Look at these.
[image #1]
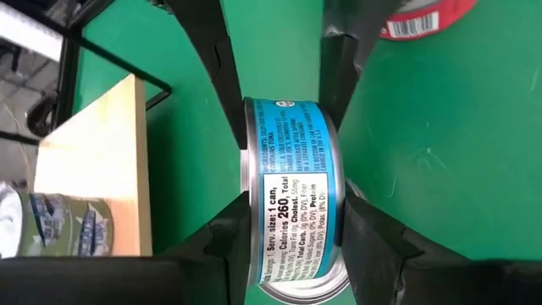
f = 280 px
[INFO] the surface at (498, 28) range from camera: 163 millimetres
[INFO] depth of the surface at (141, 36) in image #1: 375 millimetres
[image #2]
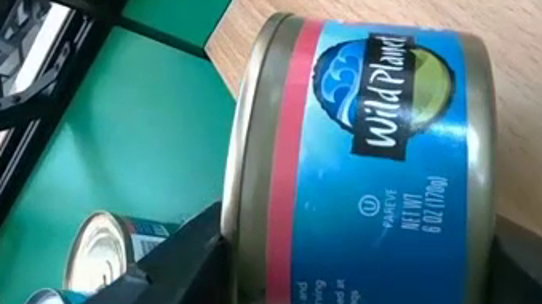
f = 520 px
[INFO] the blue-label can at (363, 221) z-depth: 82 millimetres
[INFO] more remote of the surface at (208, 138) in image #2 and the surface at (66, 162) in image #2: The surface at (66, 162) in image #2
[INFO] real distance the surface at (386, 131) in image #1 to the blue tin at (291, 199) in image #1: 120 millimetres
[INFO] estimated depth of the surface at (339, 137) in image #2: 83 millimetres
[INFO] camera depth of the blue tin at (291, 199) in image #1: 89 millimetres
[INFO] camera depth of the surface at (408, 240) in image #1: 65 millimetres
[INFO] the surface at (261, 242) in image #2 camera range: 85 millimetres
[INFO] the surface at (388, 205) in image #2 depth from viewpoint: 81 millimetres
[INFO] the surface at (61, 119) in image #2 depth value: 532 millimetres
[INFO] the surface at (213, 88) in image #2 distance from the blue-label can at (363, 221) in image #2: 260 millimetres
